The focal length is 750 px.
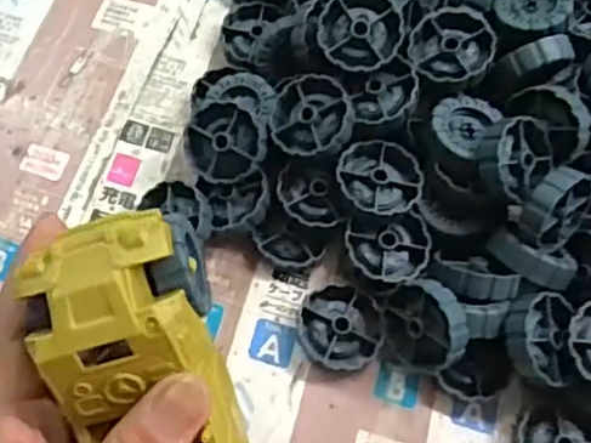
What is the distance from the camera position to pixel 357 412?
13.73 inches

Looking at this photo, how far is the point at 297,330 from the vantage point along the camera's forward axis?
1.169ft

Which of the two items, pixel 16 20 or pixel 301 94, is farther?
pixel 16 20

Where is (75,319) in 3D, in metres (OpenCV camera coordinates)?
(-0.070, 0.031, 0.235)

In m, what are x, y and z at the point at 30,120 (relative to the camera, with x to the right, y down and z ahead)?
(-0.141, -0.054, 0.388)

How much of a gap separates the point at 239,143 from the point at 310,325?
91 millimetres

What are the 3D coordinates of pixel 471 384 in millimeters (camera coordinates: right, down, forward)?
(79, 73, 351)

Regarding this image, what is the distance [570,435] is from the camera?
1.159 feet

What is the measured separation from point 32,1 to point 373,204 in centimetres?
23.4

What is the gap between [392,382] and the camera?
35.5 cm

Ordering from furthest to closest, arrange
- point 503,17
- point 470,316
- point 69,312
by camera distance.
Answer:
point 503,17, point 470,316, point 69,312

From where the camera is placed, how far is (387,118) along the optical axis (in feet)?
1.154

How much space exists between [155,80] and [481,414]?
23.4 centimetres

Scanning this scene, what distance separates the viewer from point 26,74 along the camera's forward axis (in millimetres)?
399

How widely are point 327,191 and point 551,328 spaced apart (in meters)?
0.115

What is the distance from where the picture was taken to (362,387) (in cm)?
35.2

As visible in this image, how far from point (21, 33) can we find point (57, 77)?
3.9cm

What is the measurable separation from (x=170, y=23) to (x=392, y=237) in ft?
0.582

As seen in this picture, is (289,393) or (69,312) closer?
(69,312)

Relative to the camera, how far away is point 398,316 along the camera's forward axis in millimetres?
345

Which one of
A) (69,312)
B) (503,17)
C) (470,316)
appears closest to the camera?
(69,312)

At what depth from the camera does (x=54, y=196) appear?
37.4cm
